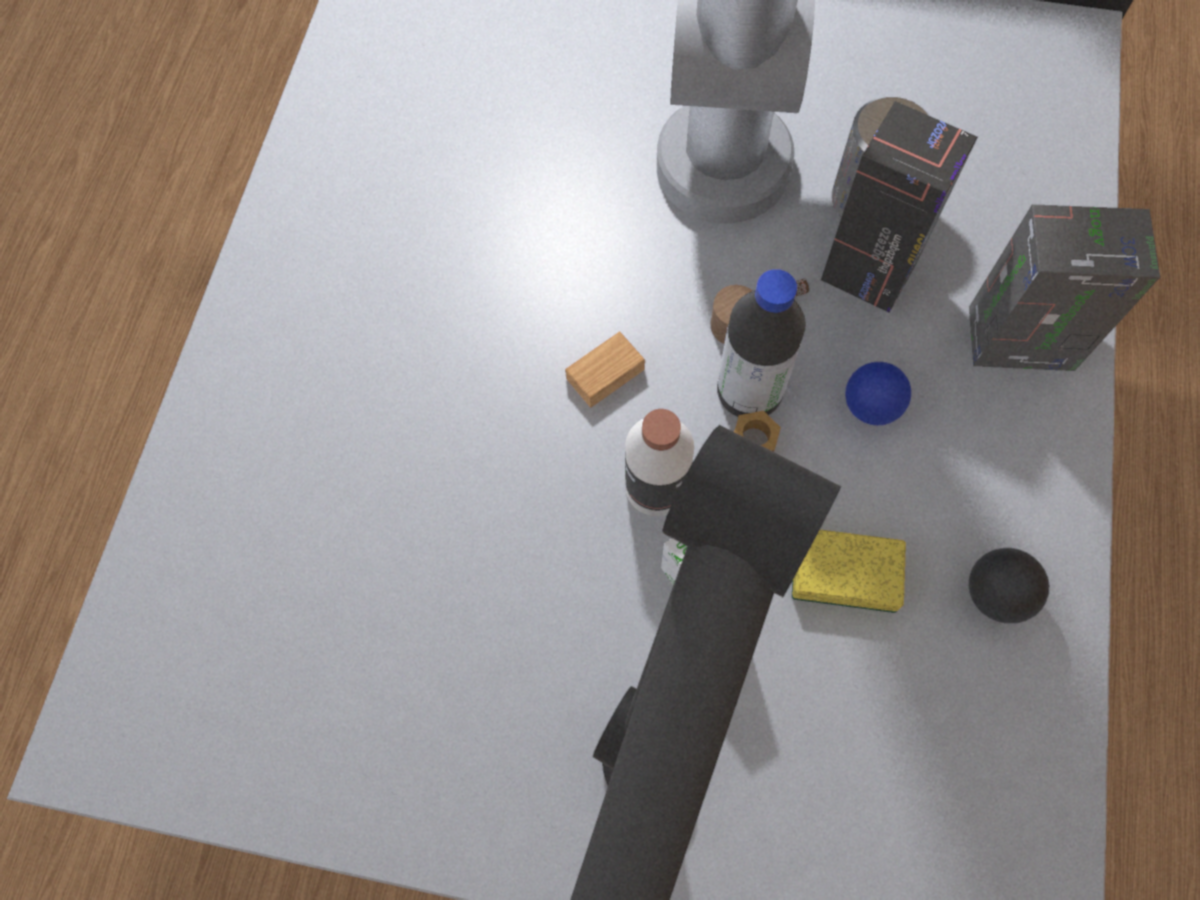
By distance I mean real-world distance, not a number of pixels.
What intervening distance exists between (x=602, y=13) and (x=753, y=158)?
0.283m

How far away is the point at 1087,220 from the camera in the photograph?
812 millimetres

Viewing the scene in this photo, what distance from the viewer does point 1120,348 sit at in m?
1.850

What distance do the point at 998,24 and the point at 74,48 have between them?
190.6cm

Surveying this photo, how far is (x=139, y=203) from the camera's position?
2017mm

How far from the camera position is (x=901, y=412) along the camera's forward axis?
89.5 centimetres

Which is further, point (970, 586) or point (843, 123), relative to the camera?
point (843, 123)

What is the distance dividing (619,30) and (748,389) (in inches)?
18.57

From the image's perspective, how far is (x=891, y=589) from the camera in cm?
84.7

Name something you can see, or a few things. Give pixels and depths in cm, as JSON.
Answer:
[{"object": "ball", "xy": [1009, 585], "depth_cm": 81.2}, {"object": "bottle", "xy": [656, 461], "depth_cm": 80.4}]

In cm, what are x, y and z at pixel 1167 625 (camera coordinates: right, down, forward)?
(91.6, 28.3, 166.4)

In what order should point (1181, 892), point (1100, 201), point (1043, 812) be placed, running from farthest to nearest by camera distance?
point (1181, 892) > point (1100, 201) > point (1043, 812)

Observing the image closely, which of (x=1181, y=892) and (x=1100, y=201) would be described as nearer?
(x=1100, y=201)

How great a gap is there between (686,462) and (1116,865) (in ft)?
3.846

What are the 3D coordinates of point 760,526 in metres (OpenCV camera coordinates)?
(0.063, 0.030, 0.405)

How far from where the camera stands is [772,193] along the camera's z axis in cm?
98.9

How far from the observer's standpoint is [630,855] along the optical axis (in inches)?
16.57

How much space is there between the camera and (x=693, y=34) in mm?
835
